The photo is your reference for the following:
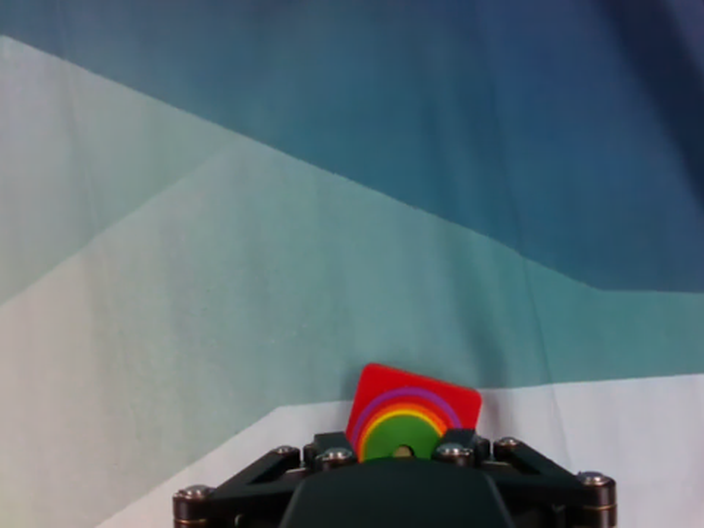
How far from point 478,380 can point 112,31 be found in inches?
10.16

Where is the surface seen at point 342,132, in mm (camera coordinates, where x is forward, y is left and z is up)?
(337, 5, 66)

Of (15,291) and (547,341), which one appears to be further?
(15,291)

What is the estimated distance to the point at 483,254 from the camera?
1.064ft

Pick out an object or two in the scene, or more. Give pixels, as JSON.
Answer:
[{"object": "small green Hanoi block", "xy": [396, 437]}]

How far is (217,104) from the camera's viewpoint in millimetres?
345

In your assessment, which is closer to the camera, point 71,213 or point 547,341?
point 547,341

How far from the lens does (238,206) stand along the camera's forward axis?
34.0cm

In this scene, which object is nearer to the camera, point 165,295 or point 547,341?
point 547,341

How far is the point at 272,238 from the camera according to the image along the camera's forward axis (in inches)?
13.24

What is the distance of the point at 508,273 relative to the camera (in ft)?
1.057

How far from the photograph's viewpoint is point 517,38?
0.332 m

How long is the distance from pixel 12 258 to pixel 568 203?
28.1cm

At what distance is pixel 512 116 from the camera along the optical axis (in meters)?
0.329

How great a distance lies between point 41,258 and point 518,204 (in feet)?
0.791

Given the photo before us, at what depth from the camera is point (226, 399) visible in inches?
13.04

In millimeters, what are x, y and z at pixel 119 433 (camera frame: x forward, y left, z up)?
(335, 114, -83)

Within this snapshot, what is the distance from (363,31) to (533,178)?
11.4cm
